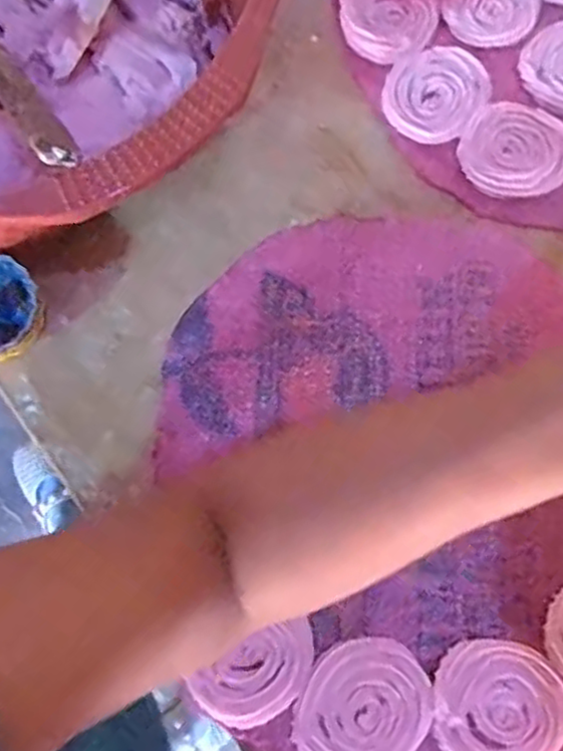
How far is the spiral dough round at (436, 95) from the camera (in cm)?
50.5
